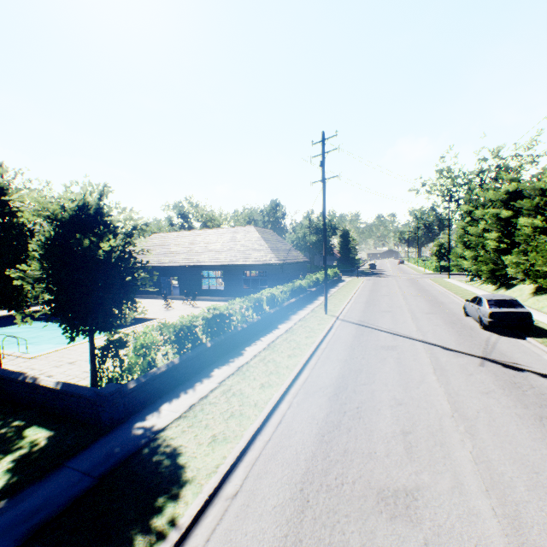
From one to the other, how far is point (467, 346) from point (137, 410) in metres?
12.8

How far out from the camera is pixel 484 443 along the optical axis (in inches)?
230

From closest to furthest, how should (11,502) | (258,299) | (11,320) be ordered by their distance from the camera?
(11,502)
(258,299)
(11,320)

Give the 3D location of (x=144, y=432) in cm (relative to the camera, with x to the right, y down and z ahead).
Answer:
(-301, 373, 641)

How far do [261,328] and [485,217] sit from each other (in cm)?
2545

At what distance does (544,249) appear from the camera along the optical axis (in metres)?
17.0

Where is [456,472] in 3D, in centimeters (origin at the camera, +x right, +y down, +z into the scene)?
(342, 371, 511)

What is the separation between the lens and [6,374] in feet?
27.3

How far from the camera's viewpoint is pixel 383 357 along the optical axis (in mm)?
10812

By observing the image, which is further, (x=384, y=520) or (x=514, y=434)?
(x=514, y=434)

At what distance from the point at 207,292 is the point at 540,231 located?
28508 mm

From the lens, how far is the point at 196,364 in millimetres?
9805

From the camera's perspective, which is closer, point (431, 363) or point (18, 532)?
point (18, 532)

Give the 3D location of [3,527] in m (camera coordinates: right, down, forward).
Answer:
(-4.14, 3.90, 4.20)

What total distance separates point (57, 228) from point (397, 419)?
10.8 m

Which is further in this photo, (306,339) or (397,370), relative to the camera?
(306,339)

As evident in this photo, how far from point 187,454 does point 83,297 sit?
5544mm

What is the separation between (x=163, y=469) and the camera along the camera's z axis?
5.26 metres

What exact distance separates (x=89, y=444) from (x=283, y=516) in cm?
456

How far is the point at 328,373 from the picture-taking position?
31.4 ft

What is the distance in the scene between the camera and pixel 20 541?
3.99 meters

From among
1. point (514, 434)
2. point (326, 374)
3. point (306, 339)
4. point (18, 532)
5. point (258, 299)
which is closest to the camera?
point (18, 532)

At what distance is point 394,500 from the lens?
180 inches
